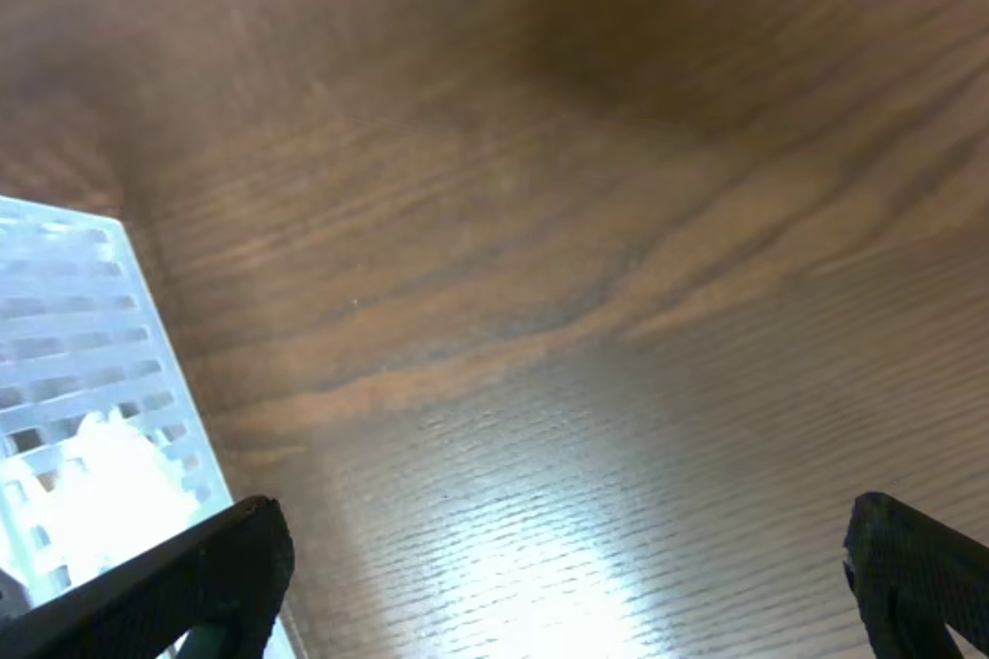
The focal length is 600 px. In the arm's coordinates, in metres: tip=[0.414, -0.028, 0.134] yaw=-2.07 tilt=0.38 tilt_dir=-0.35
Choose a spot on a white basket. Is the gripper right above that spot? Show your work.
White basket: pixel (103, 348)
Going straight down, the gripper lands at: (580, 396)
Offset right in the image ≈ -0.175 m
Offset up in the image ≈ 0.018 m
Image right, in the arm's axes = (cos(yaw), sin(yaw)) = (cos(-2.07), sin(-2.07)) = (-0.479, -0.878)
Image up, in the arm's axes = (-sin(yaw), cos(yaw)) = (0.878, -0.479)
Move = offset right × image right + offset up × image up = -0.175 × (-0.479, -0.878) + 0.018 × (0.878, -0.479) = (0.100, 0.145) m
Goal = tip + move = (0.414, -0.028) + (0.100, 0.145) = (0.514, 0.117) m
Length of the move = √(0.100² + 0.145²) = 0.176 m
Lined up (within 0.02 m)? 0.176 ≥ 0.02, so no
